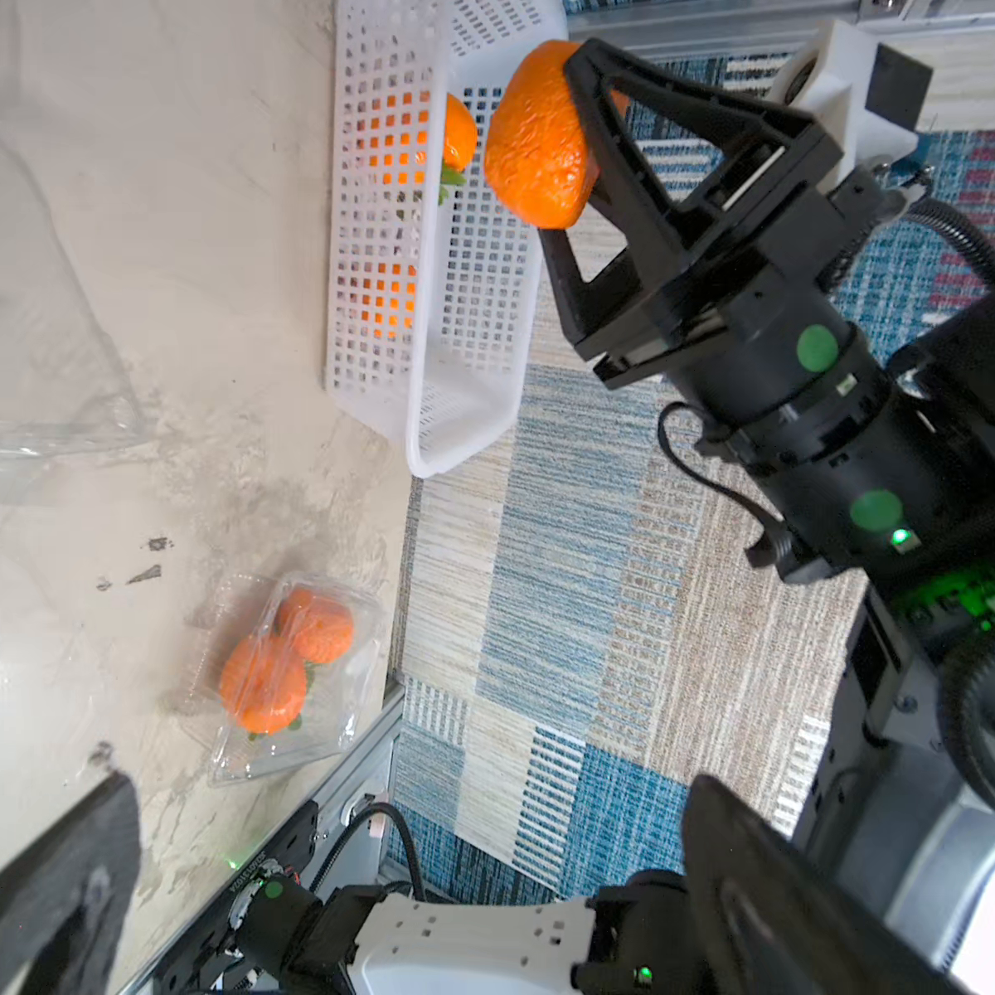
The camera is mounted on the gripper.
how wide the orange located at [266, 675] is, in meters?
It measures about 0.059 m.

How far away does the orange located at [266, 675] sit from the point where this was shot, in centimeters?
The depth is 37.9 cm.

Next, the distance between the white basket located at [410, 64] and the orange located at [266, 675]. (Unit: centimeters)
Just about 37.8 cm.

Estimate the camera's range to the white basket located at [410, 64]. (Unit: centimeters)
Maybe 34.2 cm.

